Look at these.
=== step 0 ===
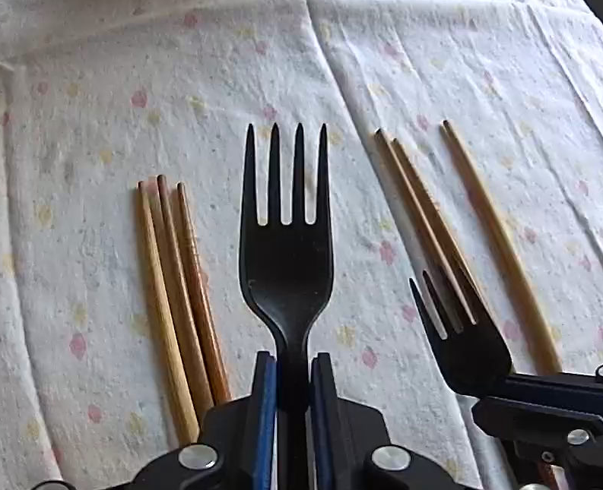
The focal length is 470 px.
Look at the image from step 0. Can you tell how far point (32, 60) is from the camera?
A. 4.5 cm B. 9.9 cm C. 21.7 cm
C. 21.7 cm
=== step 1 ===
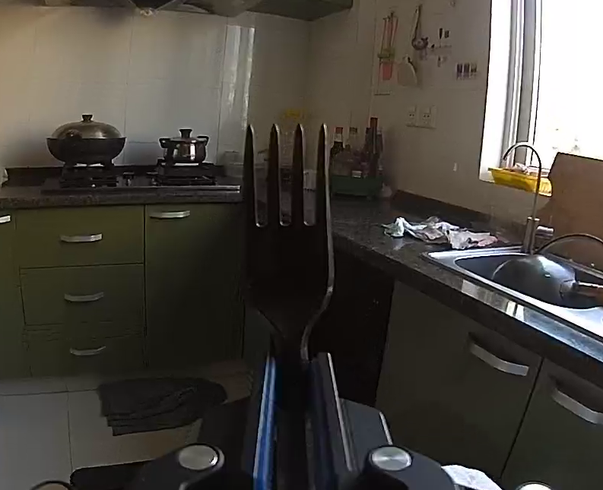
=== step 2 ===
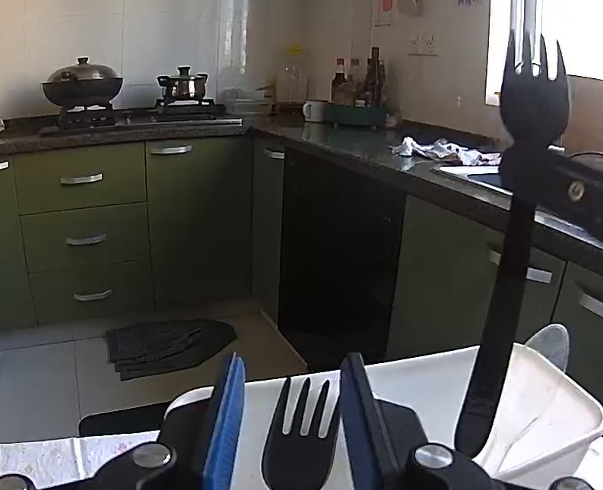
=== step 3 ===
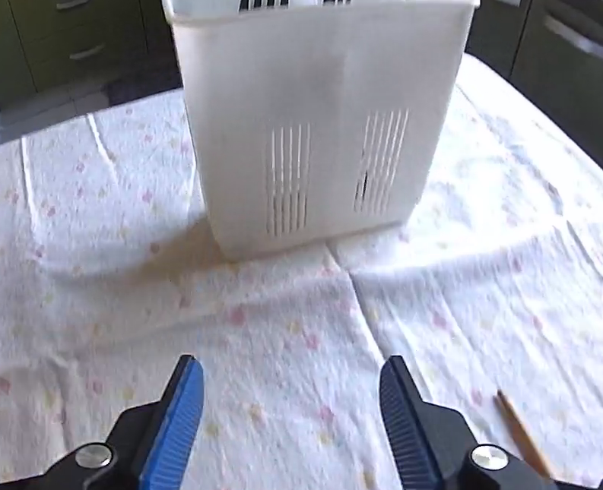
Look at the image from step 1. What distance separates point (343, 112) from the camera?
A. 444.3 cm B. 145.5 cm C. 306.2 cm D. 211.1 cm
D. 211.1 cm
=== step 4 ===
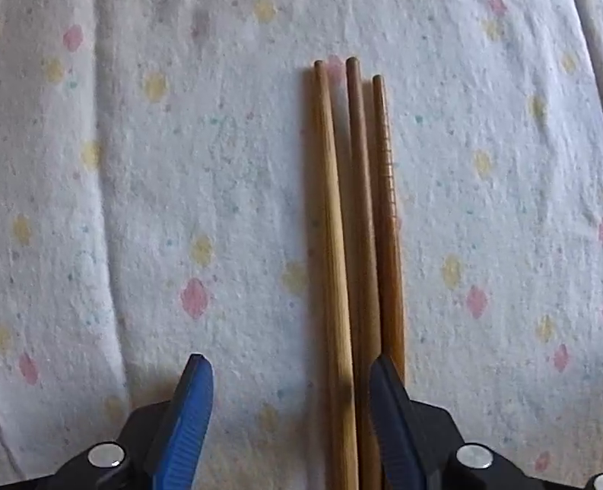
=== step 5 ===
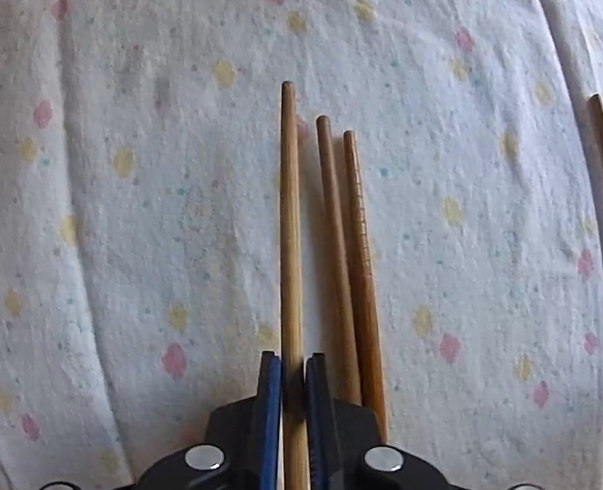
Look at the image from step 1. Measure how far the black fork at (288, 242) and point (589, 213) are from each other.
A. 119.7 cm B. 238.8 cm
A. 119.7 cm
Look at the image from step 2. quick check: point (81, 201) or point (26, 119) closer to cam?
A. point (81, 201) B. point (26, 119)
A. point (81, 201)
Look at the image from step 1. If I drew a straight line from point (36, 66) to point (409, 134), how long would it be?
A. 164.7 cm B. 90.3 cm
A. 164.7 cm
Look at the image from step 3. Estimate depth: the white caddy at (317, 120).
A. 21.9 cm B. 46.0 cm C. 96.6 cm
A. 21.9 cm
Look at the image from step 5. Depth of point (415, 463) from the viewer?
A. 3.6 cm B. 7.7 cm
B. 7.7 cm
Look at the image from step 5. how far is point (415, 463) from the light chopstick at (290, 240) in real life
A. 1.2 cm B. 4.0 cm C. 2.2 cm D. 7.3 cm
D. 7.3 cm
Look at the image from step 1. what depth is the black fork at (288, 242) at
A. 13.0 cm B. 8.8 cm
A. 13.0 cm
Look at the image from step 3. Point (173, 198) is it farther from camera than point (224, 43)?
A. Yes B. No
A. Yes
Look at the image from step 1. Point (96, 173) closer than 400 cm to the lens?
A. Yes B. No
A. Yes
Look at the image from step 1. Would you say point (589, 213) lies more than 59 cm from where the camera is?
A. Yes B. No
A. Yes
